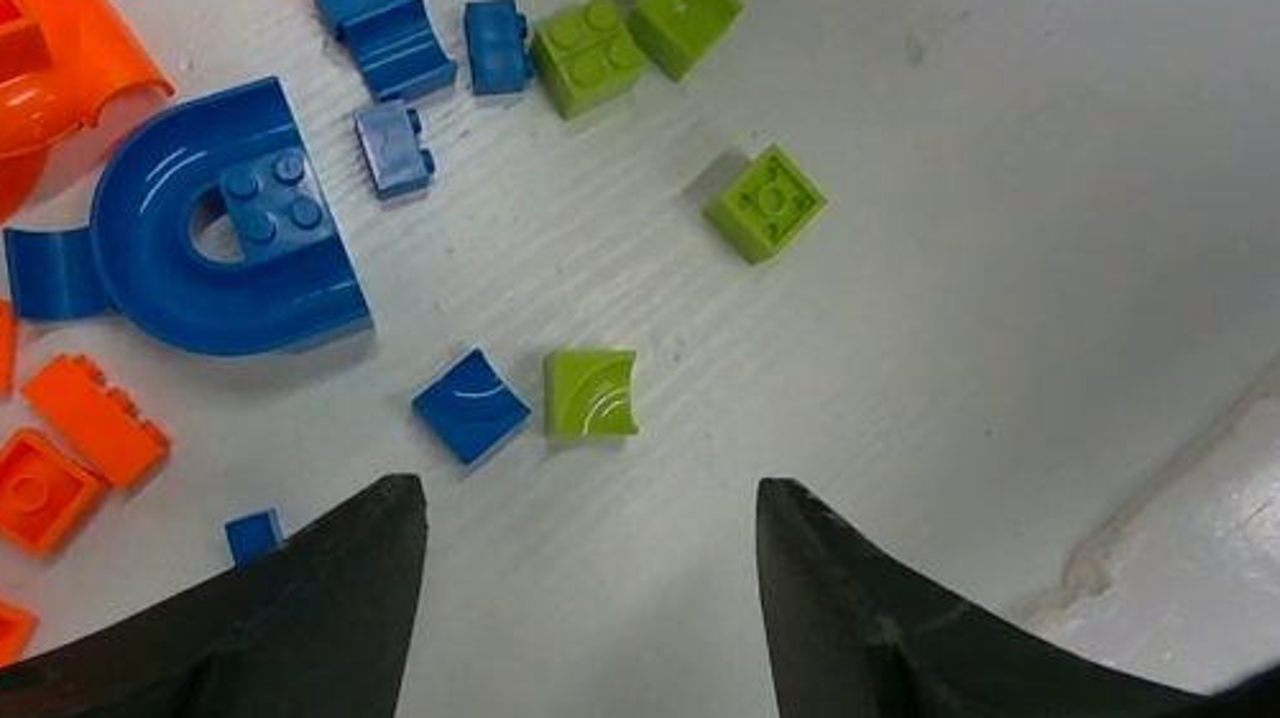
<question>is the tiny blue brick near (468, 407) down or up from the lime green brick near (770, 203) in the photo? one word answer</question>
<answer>down</answer>
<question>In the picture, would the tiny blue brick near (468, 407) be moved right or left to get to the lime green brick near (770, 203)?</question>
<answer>right</answer>
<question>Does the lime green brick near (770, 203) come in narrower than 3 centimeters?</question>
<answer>yes</answer>
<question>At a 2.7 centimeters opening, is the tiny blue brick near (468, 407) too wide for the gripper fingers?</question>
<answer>no</answer>
